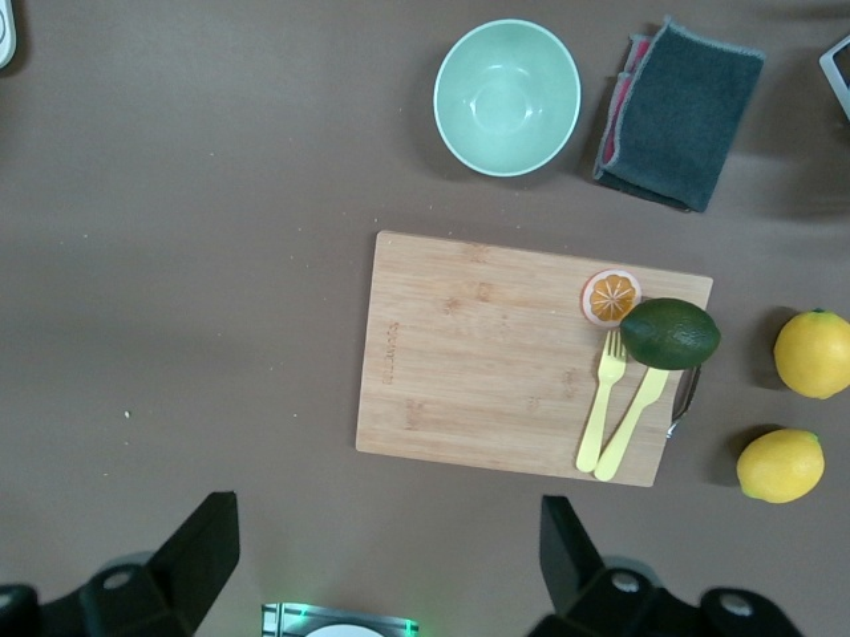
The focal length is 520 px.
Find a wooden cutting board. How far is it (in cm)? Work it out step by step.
Pixel: (482, 352)
Edges: (515, 470), (545, 254)
Span in the image = √((545 - 515)² + (470 - 254)²) = 218 px
Actual span ≈ 23.6 cm
Distance from the camera = focal length × actual span / span in the image = 520 × 23.6 / 218 = 56.3 cm
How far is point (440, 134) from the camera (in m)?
0.479
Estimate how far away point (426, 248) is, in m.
0.496
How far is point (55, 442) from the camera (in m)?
0.582
